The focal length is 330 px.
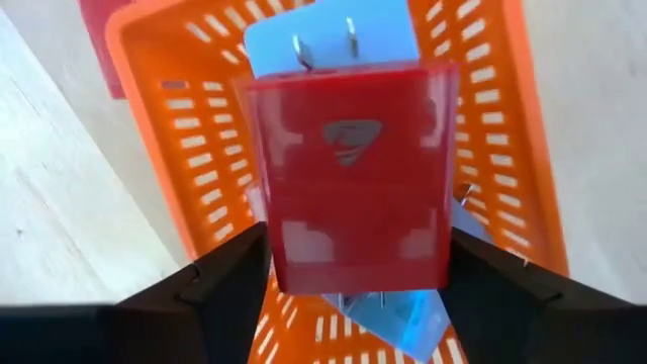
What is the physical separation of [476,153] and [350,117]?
0.072m

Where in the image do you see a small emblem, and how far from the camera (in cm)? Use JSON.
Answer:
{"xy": [351, 132], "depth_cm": 7.1}

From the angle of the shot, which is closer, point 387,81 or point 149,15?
point 387,81

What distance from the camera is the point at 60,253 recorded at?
18.0 cm

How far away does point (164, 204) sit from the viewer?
0.548 feet

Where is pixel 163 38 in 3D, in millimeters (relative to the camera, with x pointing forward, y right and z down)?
(104, -51, -45)

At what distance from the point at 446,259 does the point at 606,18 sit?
12.5cm

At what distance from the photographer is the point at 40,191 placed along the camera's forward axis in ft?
0.572

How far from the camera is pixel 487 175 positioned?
0.118 m

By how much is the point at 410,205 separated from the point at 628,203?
0.424ft

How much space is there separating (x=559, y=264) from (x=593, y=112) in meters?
0.080

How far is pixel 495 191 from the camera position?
0.378 feet

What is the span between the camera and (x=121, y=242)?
0.174 metres

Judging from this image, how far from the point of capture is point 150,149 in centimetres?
10.1

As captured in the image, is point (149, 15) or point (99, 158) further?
point (99, 158)

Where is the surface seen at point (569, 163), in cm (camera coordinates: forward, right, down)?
(14.1, 10.7, -0.8)

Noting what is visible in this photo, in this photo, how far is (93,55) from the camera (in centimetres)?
15.6

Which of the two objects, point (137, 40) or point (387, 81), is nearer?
point (387, 81)
